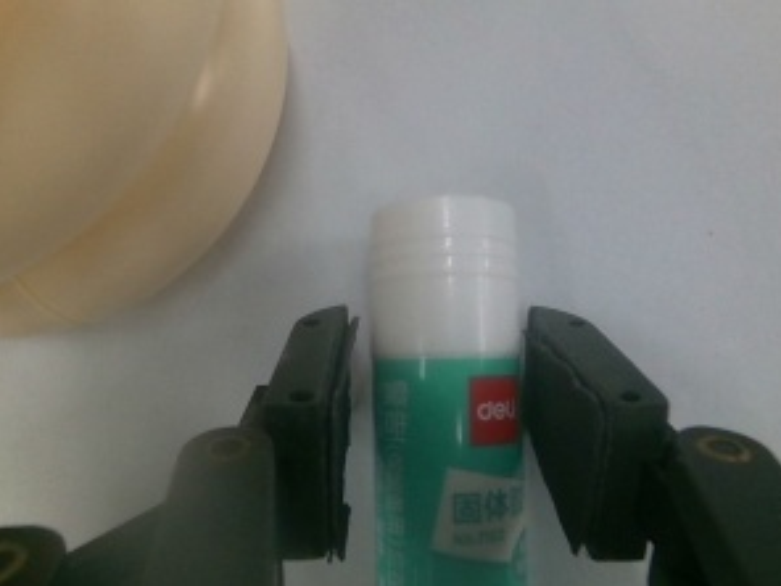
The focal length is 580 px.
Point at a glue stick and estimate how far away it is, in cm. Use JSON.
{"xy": [452, 584], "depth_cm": 7.2}
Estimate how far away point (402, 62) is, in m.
0.119
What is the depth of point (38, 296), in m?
0.091
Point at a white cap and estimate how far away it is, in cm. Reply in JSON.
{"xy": [444, 238], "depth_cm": 7.6}
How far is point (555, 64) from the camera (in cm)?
11.6
